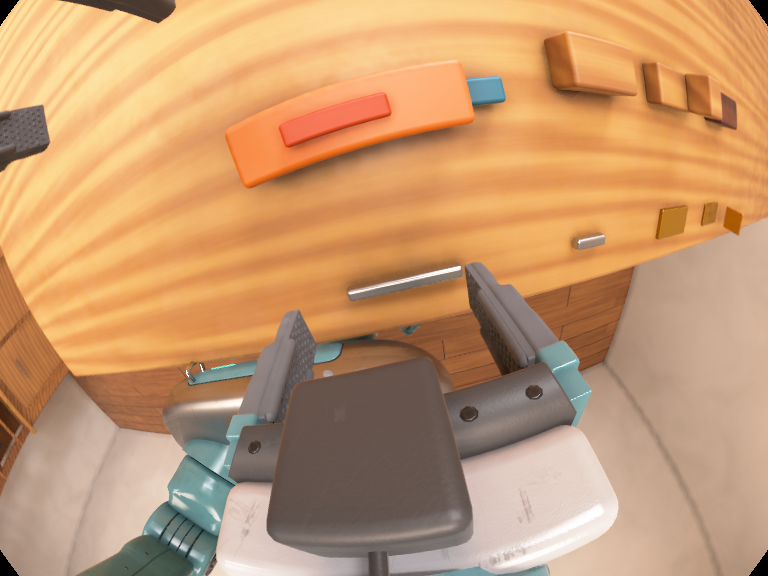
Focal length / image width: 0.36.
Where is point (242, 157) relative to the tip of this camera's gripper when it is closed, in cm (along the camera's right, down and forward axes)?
(-10.3, -10.6, 1.2)

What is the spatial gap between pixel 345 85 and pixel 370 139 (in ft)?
0.141

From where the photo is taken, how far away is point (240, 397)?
0.945ft

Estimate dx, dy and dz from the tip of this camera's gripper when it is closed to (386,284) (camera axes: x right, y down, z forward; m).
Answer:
(0.001, -0.015, 0.117)

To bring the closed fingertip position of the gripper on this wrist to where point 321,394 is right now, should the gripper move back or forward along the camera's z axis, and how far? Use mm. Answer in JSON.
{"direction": "back", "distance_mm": 106}

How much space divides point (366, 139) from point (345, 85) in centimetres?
4.2

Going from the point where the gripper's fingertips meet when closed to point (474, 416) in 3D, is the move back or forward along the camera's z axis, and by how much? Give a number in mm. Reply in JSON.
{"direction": "back", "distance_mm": 97}

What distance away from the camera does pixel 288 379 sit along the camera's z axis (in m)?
0.118

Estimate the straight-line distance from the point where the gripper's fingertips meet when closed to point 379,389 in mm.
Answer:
109

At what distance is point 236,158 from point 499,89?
211mm

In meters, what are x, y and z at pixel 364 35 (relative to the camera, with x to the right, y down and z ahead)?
(-0.016, -0.210, 0.166)

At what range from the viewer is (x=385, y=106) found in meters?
0.157

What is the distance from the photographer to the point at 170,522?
0.213 meters

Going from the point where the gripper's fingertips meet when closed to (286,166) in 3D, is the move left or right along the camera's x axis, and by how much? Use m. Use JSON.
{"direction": "left", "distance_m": 0.070}

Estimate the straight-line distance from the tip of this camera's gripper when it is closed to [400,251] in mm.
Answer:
125

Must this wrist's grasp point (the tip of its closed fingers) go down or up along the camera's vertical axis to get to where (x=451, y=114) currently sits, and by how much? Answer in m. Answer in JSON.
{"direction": "up", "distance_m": 0.132}

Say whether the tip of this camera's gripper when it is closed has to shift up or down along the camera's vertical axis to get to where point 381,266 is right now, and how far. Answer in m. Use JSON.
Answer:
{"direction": "up", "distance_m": 0.033}

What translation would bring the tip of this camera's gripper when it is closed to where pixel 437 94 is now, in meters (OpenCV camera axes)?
(0.036, -0.144, 0.000)

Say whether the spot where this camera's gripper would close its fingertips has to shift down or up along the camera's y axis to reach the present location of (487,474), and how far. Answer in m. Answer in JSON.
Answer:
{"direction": "down", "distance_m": 0.027}

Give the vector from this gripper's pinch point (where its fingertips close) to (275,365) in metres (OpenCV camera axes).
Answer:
(-0.049, 0.023, -0.043)
